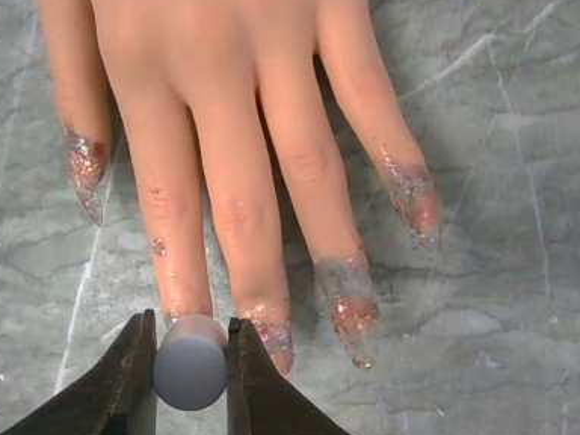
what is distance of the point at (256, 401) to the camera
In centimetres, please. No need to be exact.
9 cm
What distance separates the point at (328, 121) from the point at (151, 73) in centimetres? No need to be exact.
5 cm
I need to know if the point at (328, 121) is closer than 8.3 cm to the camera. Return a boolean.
False
